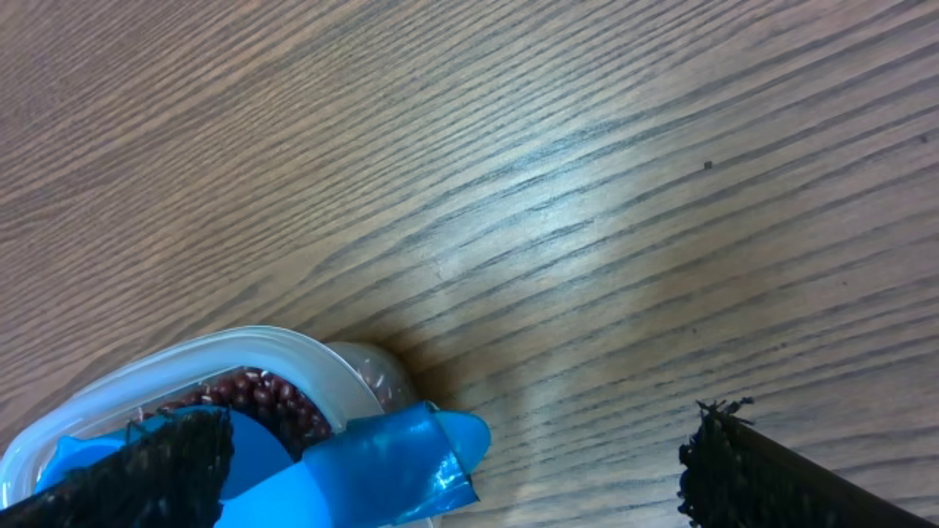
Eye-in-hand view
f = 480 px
Prompt: Sideways, where's the small blue plastic scoop compared to the fingertips (millimetres)? Use a full sentence.
Response: The off-center distance of the small blue plastic scoop from the gripper centerline is 21 millimetres to the left.

Prompt: How far forward along the gripper's axis does the small blue plastic scoop sit relative to the gripper's fingertips (millimetres)? Use a full sentence.
Response: Looking down the gripper's axis, the fingertips are behind the small blue plastic scoop by 10 millimetres.

Prompt: In the camera on the hand, the small blue plastic scoop is how much up or down from the gripper center line (millimetres)? Use a full sentence.
Response: To bring the jaws onto the small blue plastic scoop vertically in the wrist view, the gripper should travel 23 millimetres down.

